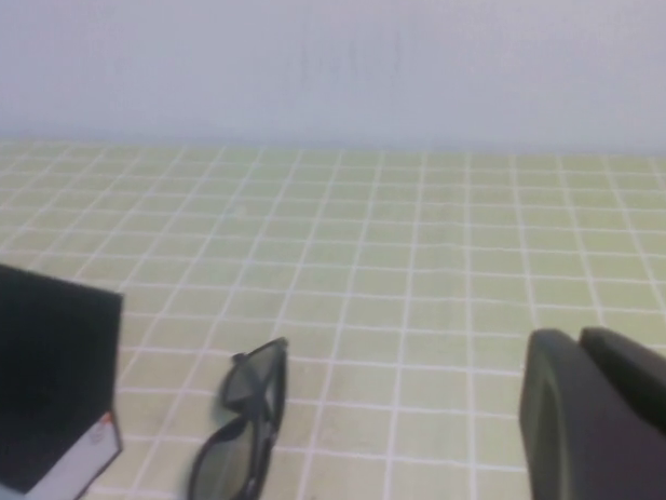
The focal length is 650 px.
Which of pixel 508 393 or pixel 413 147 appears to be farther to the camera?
pixel 413 147

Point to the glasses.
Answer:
(244, 431)

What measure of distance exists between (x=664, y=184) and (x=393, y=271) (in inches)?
12.91

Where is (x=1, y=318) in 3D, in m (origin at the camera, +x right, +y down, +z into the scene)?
(-0.195, 0.040, 0.387)

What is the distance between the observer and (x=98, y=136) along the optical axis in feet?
2.707

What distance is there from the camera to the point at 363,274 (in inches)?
22.33

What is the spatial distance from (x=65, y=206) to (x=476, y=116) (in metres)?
0.456

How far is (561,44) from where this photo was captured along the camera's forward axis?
676mm

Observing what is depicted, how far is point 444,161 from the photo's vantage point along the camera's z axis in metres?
0.765

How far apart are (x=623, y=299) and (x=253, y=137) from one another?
18.01 inches

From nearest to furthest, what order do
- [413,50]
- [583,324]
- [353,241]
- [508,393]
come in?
[508,393]
[583,324]
[353,241]
[413,50]

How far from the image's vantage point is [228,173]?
75.7 centimetres

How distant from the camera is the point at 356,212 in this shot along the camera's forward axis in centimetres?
66.7

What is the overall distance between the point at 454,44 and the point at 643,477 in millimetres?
668

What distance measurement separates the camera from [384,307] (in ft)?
1.728

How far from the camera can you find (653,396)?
9.3 cm

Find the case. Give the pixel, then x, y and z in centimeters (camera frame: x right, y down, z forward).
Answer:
[45,376], at (-16.7, 7.3, 38.1)

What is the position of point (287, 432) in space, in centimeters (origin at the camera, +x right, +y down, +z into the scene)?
(-2.9, 11.7, 41.8)

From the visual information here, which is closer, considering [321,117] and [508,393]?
[508,393]
